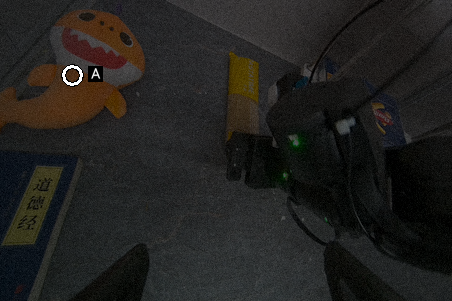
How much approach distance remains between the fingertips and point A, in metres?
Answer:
0.219
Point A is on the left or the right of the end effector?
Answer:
left
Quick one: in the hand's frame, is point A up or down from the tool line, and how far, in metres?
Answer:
up 0.064
